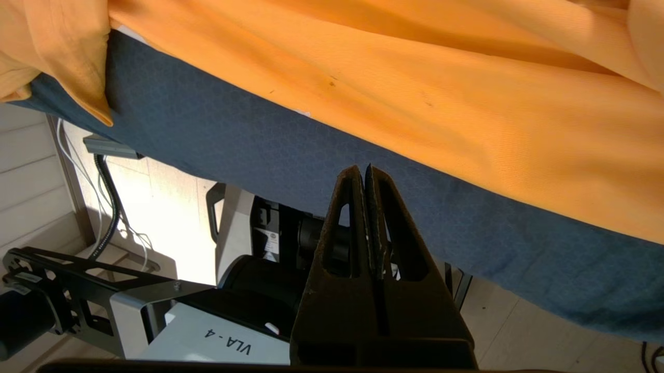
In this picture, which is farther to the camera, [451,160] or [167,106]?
[167,106]

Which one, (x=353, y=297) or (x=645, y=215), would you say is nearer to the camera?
(x=353, y=297)

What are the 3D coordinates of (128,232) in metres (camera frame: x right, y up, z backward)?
(-0.840, -0.185, -1.345)

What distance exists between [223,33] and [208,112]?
6.5cm

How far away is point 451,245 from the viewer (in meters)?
0.220

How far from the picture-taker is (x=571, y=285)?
0.688 feet

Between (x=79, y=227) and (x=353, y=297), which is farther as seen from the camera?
(x=79, y=227)

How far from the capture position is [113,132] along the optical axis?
0.920 feet

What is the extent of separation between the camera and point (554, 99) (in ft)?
0.448

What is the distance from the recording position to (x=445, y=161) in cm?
16.7

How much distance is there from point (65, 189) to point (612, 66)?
1.645 m

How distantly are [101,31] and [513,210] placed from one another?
10.06 inches

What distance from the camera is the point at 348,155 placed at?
0.680 feet

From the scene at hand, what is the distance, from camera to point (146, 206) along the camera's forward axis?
4.024ft

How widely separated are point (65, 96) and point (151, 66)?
12.3cm

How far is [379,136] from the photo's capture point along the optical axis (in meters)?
0.173

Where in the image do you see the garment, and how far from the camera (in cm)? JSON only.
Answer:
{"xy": [414, 77], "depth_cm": 15.4}

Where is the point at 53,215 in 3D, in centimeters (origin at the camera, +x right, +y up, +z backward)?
(-110.8, -11.3, -129.1)
